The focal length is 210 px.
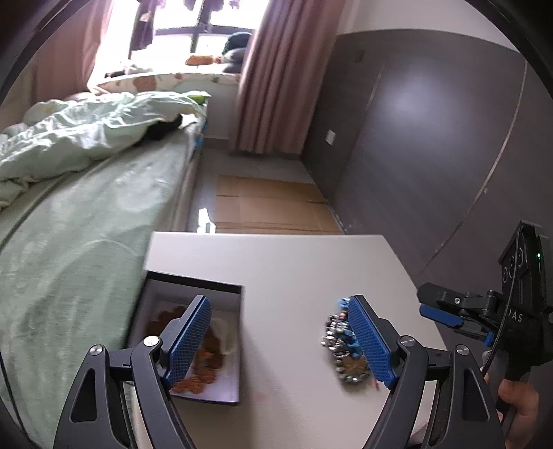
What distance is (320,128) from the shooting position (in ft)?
4.464

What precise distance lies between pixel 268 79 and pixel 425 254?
1.382 m

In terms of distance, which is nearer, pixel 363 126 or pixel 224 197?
pixel 363 126

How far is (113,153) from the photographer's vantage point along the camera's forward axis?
1.377 ft

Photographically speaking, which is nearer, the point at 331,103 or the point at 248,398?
the point at 248,398

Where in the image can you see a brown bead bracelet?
(204, 359)

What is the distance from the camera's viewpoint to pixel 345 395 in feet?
0.603

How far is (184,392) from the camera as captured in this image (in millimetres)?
151

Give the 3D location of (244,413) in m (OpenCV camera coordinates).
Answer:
(-0.033, 0.169, 0.155)

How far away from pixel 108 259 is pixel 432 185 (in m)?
0.889

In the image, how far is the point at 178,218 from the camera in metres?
0.582

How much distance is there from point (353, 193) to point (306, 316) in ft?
3.078

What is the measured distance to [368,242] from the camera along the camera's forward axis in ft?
1.266

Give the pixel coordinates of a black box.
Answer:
(194, 290)

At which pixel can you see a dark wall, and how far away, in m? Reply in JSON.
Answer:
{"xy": [432, 145], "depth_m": 0.561}

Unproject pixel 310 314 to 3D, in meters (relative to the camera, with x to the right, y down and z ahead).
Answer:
(0.042, 0.095, 0.259)

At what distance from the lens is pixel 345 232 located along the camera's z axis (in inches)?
44.27

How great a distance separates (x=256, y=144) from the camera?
1.481m

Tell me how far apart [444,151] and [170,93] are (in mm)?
1013

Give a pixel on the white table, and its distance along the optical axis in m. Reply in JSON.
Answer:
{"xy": [297, 263], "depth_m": 0.315}

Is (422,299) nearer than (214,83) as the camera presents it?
Yes
